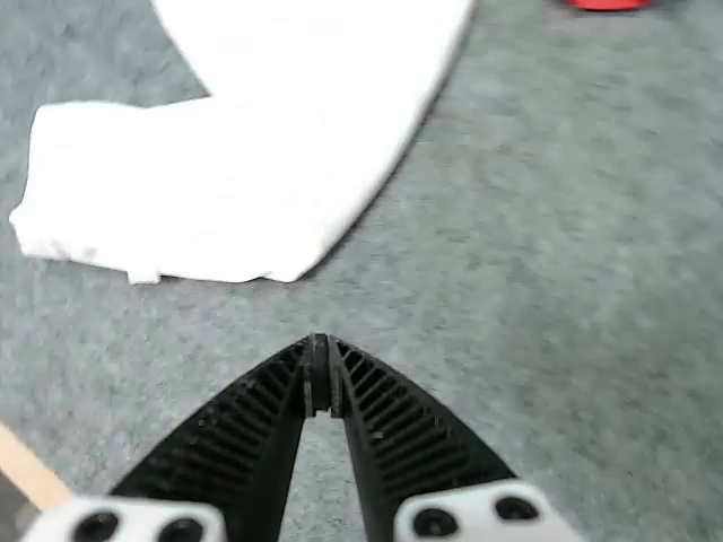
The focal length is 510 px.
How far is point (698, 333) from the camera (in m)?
0.209
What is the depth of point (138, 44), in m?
0.262
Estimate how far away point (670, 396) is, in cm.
21.1
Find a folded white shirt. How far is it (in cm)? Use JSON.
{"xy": [250, 148], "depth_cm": 23.6}
